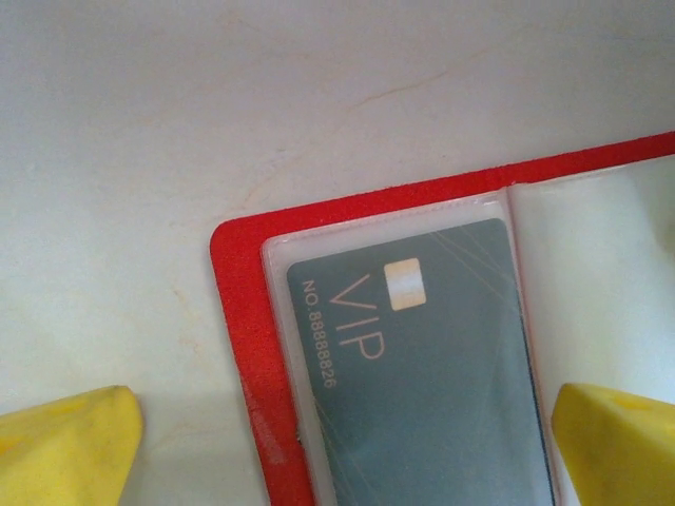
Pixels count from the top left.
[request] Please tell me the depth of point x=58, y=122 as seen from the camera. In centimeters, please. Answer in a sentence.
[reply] The distance between the lens and point x=58, y=122 is 9.4 cm.
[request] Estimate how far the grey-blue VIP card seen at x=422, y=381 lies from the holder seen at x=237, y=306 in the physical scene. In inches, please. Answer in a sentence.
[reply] The Euclidean distance from the holder seen at x=237, y=306 to the grey-blue VIP card seen at x=422, y=381 measures 1.9 in.
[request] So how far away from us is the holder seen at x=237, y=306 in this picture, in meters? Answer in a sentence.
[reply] The range from the camera to the holder seen at x=237, y=306 is 0.100 m.
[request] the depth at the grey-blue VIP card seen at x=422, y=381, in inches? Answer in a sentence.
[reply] The distance between the lens and the grey-blue VIP card seen at x=422, y=381 is 4.1 in.
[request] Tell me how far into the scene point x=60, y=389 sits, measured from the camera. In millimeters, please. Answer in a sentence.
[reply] In this image, the depth of point x=60, y=389 is roughly 95 mm.
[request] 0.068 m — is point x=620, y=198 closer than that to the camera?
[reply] no
